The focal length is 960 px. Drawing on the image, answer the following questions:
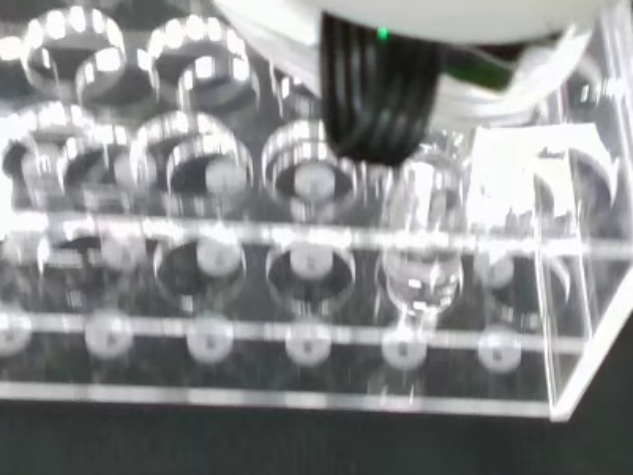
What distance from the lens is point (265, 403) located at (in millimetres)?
230

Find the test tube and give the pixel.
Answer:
[423, 237]

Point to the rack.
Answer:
(602,294)

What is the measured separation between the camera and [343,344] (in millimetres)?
240

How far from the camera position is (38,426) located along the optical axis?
0.738 feet

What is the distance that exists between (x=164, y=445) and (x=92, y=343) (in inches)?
1.27

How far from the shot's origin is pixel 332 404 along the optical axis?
23.1 centimetres

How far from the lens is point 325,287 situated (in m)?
0.248

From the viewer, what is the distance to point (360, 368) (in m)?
0.236

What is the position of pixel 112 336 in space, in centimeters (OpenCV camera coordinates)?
(-5.0, 2.4, 23.8)

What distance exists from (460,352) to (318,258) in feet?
0.147

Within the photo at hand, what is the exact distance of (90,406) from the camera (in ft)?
0.749

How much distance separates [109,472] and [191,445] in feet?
0.062

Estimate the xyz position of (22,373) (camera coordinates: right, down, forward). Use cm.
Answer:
(-6.9, 3.2, 23.1)

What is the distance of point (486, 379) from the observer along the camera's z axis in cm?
23.6

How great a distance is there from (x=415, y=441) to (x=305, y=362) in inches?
1.31
